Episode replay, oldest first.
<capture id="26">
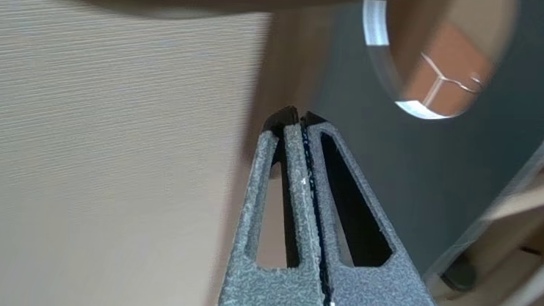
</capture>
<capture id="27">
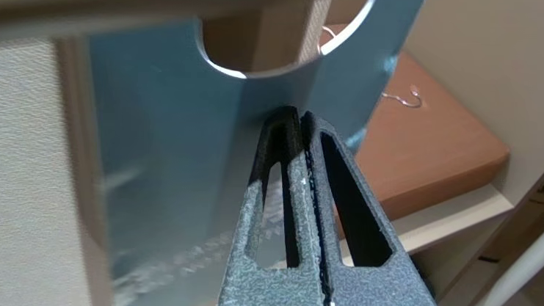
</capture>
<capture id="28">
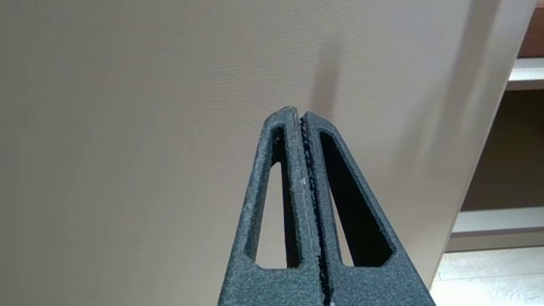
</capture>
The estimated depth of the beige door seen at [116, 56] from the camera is 498 mm.
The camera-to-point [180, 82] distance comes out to 531 mm.
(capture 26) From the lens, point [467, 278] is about 1138 mm away.
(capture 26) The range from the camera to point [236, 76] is 208 mm.
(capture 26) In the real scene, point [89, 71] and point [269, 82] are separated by 77 mm, point to point.
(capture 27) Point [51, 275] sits 218 mm from the camera.
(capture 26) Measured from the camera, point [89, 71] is 178 mm away.
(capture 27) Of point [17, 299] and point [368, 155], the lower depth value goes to point [17, 299].
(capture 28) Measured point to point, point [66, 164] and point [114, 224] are 125 mm apart.
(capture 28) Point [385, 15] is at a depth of 513 mm.
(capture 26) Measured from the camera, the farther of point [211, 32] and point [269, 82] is point [269, 82].
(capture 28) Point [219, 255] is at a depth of 736 mm.
